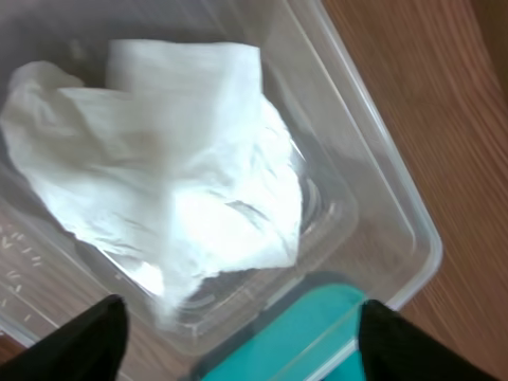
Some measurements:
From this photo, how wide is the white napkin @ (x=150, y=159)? roughly 16 cm
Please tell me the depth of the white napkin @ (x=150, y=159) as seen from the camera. roughly 20 cm
